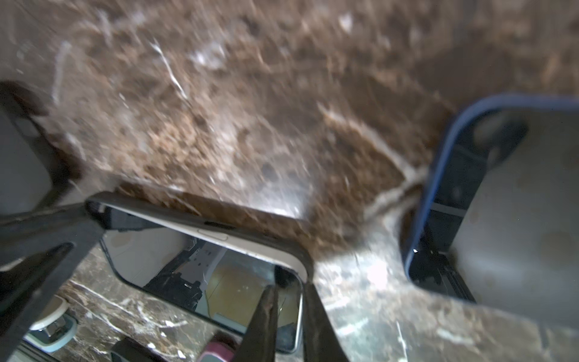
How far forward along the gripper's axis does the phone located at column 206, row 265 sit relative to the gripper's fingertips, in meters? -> Roughly 0.028 m.
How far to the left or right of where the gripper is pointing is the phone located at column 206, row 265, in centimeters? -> Left 5.0 cm.
